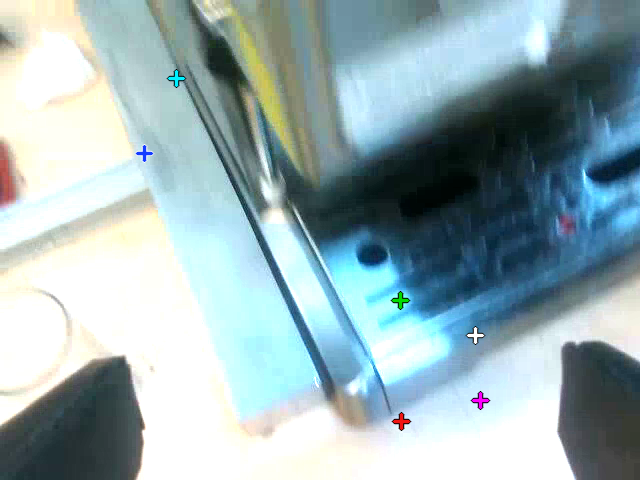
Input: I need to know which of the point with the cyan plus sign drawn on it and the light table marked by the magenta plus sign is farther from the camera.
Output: point with the cyan plus sign drawn on it
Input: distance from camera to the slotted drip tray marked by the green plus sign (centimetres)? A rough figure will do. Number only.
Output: 35
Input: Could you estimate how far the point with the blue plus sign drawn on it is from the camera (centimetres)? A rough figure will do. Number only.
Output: 42
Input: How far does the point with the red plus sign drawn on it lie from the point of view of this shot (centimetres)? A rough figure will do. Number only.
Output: 37
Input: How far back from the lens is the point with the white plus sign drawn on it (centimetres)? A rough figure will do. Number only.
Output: 34
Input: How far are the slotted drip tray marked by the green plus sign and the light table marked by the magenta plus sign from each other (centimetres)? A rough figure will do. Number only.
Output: 9
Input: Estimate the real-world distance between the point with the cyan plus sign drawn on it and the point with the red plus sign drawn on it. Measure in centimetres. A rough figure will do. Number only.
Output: 29
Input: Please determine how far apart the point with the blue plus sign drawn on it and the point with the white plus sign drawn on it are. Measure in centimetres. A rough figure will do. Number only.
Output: 25
